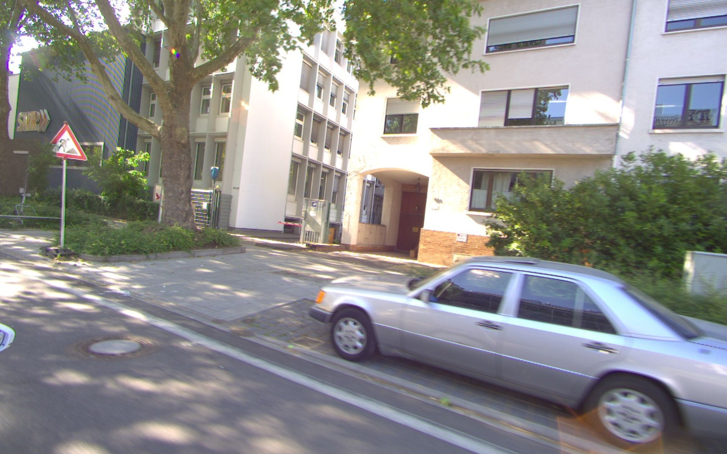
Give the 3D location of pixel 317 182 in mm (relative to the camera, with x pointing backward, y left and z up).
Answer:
(-29234, 3757, 4157)

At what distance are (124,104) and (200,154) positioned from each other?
44.6 ft

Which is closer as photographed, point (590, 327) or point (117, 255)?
point (590, 327)

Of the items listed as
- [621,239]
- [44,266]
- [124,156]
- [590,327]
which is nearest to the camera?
[590,327]

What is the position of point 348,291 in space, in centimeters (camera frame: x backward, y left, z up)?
(-461, 21, -64)

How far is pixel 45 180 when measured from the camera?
580 inches

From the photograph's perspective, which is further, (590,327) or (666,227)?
(666,227)

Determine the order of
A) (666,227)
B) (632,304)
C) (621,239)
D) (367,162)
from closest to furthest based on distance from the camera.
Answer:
1. (632,304)
2. (666,227)
3. (621,239)
4. (367,162)

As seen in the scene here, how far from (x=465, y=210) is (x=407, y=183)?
7.94 meters

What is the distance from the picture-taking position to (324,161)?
30112mm

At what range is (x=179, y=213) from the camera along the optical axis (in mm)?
11242

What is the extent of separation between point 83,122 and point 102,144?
134 inches

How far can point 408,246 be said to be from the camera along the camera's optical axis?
23.0m

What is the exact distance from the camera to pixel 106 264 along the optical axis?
8536 millimetres

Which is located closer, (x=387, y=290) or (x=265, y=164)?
(x=387, y=290)

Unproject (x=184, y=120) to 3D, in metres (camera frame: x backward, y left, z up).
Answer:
(-11.00, 5.31, 3.30)

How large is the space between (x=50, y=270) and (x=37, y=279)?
1103 mm

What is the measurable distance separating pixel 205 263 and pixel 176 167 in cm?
325

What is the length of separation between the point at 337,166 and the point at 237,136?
35.8 feet

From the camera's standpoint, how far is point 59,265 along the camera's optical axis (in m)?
7.99

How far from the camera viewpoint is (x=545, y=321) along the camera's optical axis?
433 cm

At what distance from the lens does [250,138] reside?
22485 mm

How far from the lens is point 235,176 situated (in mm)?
22414
